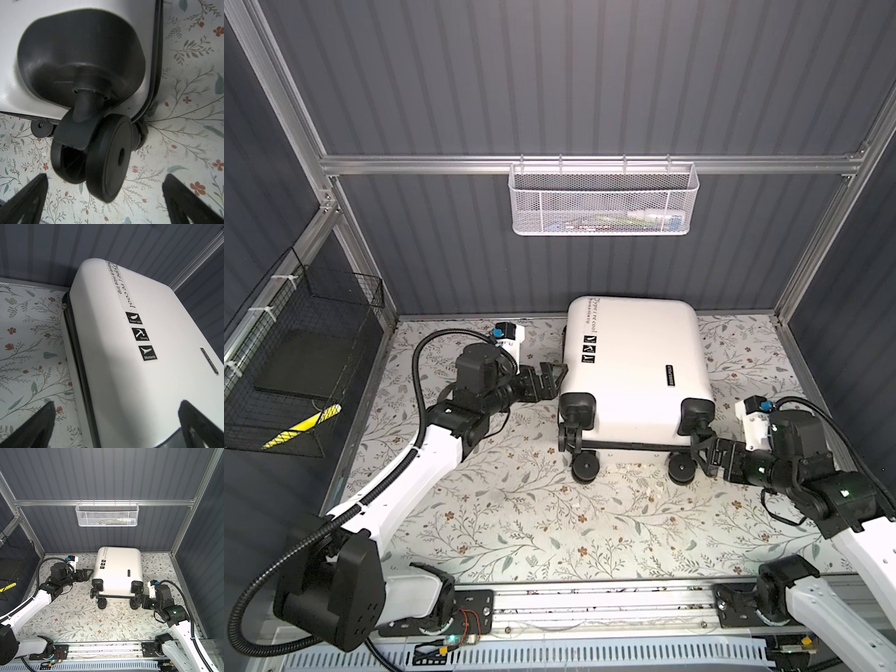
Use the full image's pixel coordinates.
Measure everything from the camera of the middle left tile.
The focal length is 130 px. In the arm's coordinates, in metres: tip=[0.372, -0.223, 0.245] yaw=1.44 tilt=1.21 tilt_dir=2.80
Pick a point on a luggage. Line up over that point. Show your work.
Luggage: at (151, 359)
Where the gripper would land: (60, 433)
Gap right in the picture: about 0.062 m
Gap up in the picture: about 0.063 m
Picture right, in the arm's axes = (cos(yaw), sin(yaw)) = (cos(1.44), sin(1.44)) = (0.130, 0.991)
Picture up, in the arm's axes = (-sin(yaw), cos(yaw)) = (-0.991, 0.130)
Move = gap right * picture right + gap up * picture up = 0.062 * (0.130, 0.991) + 0.063 * (-0.991, 0.130) = (-0.054, 0.070) m
New position = tip + move = (0.372, -0.223) + (-0.054, 0.070) = (0.318, -0.153) m
Distance to move = sqrt((-0.054)^2 + 0.070^2) = 0.088 m
Lined up before moving (within 0.02 m)? 0.088 >= 0.02, so no
